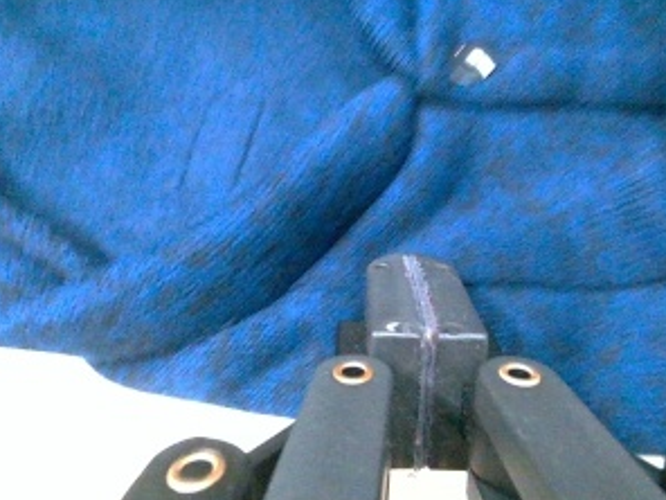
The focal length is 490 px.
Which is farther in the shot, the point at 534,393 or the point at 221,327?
the point at 221,327

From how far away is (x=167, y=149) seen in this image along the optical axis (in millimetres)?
150

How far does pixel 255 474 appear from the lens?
0.198 feet

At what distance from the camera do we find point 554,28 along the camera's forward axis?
0.138 metres

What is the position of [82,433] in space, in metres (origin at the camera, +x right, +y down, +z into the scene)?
(-0.062, 0.045, 0.123)

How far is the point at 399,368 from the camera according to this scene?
0.075 metres

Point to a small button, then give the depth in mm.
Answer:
(469, 64), 139 mm

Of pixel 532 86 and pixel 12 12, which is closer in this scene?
pixel 532 86

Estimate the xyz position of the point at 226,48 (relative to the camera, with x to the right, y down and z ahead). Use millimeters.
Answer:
(-34, -65, 161)

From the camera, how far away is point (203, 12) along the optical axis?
170mm

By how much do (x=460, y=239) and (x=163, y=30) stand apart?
12.6 cm

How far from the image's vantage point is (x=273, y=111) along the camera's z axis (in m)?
0.150

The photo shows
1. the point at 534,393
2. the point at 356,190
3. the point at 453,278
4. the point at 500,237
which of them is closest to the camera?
the point at 534,393

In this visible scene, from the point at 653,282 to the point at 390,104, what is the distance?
0.270ft

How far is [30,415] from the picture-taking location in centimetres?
12.7

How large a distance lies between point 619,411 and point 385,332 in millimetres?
53

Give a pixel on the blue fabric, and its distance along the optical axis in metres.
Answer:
(219, 156), 0.146 metres

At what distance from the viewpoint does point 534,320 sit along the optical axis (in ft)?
0.331

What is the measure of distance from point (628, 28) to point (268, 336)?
0.131 metres
